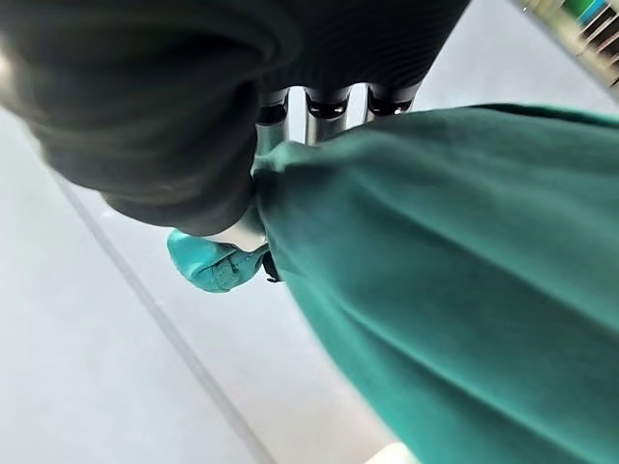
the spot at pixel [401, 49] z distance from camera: 7 cm.
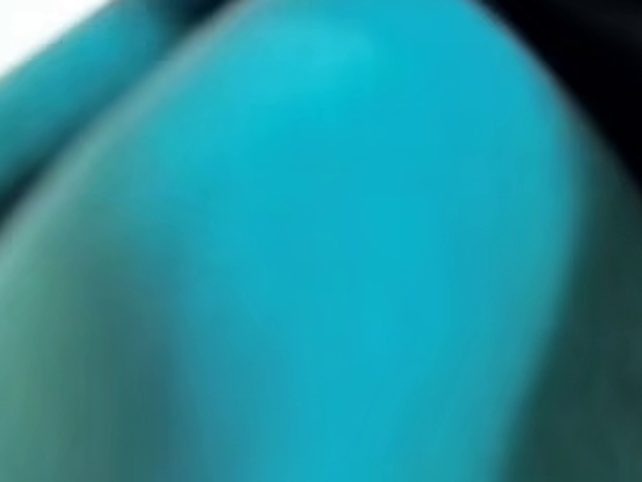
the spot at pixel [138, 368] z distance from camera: 6 cm.
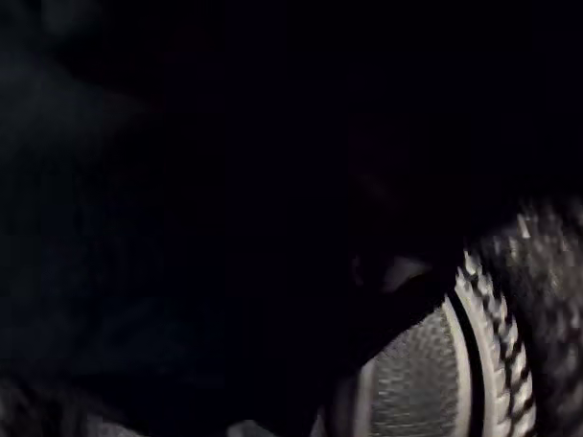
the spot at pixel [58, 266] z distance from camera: 8 cm.
